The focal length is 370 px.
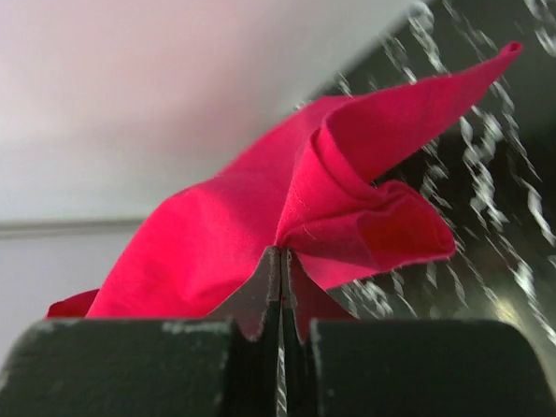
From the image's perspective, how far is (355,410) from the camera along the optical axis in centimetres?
2.9

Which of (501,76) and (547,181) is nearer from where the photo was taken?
(547,181)

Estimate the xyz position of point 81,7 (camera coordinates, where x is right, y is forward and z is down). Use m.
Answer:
(-0.182, 0.340, -0.187)

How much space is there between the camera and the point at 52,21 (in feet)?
1.134

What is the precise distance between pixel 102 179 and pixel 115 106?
23.0cm

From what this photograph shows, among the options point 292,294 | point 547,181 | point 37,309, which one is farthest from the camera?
point 37,309

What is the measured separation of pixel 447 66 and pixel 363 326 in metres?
0.466

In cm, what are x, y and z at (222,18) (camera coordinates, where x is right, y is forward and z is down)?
(-6.0, 39.5, -20.6)

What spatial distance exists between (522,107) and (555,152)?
0.185 ft

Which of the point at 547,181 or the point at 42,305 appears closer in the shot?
the point at 547,181

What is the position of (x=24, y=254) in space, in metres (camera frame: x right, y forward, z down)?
(-0.529, 0.766, 0.097)

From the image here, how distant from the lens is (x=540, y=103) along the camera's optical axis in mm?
351

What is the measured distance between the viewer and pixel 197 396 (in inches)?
1.20

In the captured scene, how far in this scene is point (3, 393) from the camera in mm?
31

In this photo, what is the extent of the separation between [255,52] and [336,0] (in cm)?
11.4

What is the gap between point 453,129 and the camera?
417 mm

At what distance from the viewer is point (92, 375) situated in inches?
1.24

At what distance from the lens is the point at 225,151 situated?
0.708m

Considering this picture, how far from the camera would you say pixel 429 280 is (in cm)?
44.3

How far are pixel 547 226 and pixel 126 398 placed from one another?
0.420 metres

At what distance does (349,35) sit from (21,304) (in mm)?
781

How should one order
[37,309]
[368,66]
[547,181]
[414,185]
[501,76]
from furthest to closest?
1. [37,309]
2. [368,66]
3. [414,185]
4. [501,76]
5. [547,181]

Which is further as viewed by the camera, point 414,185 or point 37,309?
point 37,309
